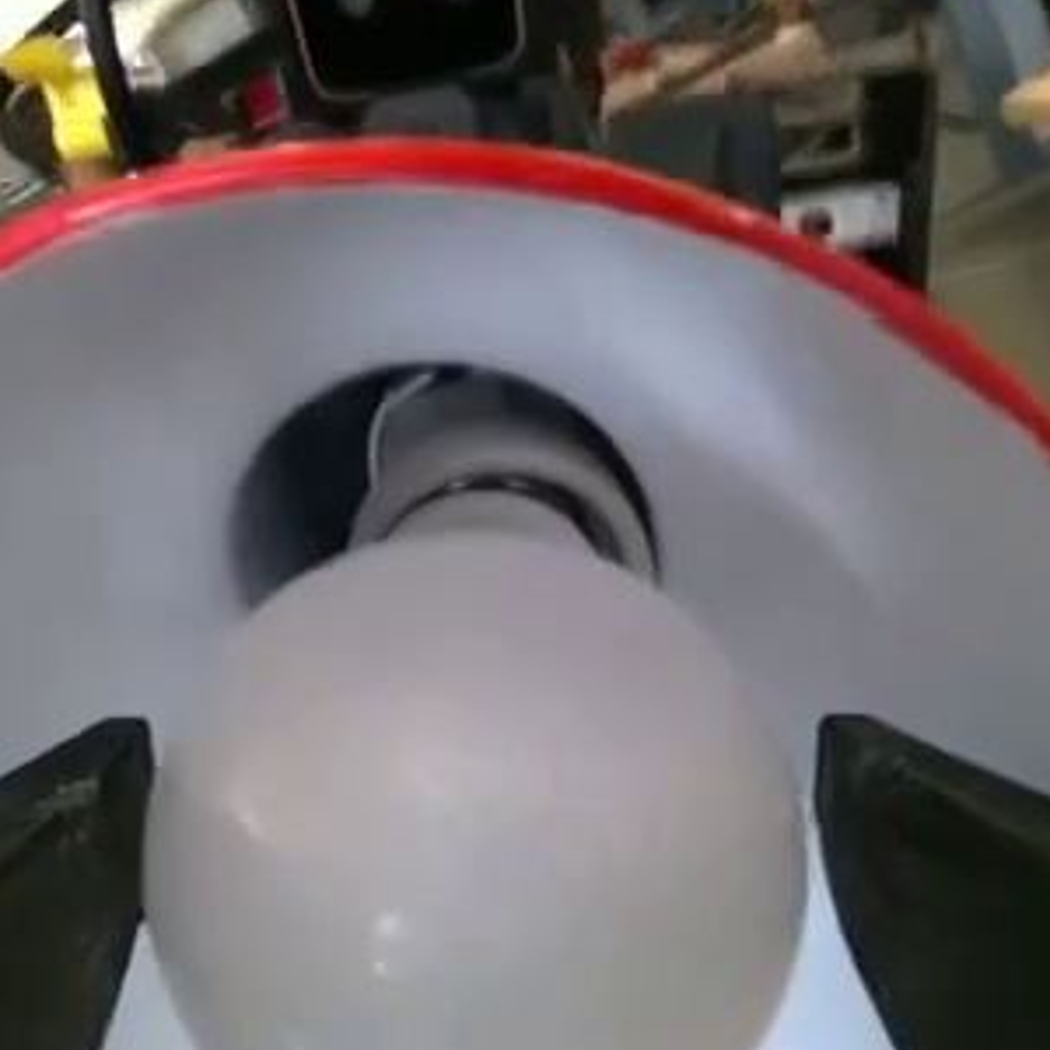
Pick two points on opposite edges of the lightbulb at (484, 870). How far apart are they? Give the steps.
True span ≈ 5.5 cm
Edge pixels: (201, 703), (761, 1035)
Span in pixels = √((761 - 201)² + (1035 - 703)²) = 651 px
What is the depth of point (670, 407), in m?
0.11
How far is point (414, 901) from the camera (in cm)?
8.6
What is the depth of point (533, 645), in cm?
9.6
